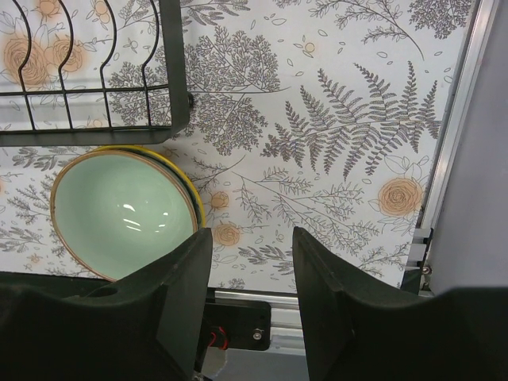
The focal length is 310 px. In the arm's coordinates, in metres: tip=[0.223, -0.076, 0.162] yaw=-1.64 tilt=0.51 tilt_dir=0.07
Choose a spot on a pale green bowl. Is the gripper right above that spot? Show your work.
Pale green bowl: at (122, 213)
Going straight down, the gripper lands at: (265, 155)
Offset right in the picture ≈ -0.125 m
Offset up in the picture ≈ -0.046 m
Picture right, in the arm's axes = (cos(yaw), sin(yaw)) = (cos(-1.64), sin(-1.64)) = (-0.069, -0.998)
Picture up, in the arm's axes = (-sin(yaw), cos(yaw)) = (0.998, -0.069)
Move = offset right × picture right + offset up × picture up = -0.125 × (-0.069, -0.998) + (-0.046) × (0.998, -0.069) = (-0.037, 0.128) m
Goal = tip + move = (0.223, -0.076) + (-0.037, 0.128) = (0.186, 0.052) m
Length of the move = √((-0.037)² + 0.128²) = 0.133 m
Lined up (within 0.02 m)? 0.133 ≥ 0.02, so no
